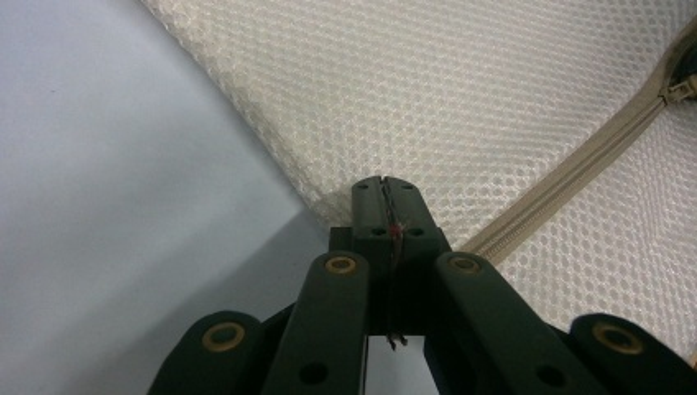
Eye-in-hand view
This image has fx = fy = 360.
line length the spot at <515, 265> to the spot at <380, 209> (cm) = 5
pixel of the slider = <678, 88>
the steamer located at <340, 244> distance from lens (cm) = Not in this picture.
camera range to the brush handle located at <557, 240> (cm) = Not in the image.
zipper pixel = <576, 162>
